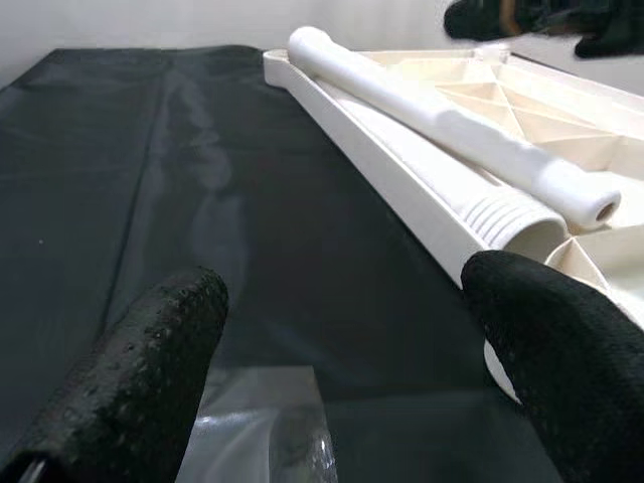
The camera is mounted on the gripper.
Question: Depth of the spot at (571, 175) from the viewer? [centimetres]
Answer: About 23.2 cm.

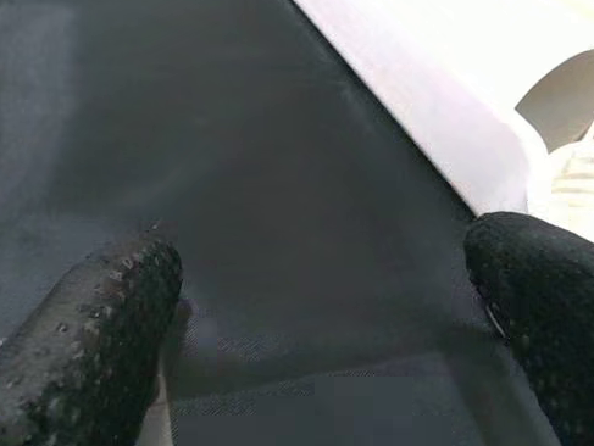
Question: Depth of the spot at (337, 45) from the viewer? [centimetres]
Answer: About 20.3 cm.

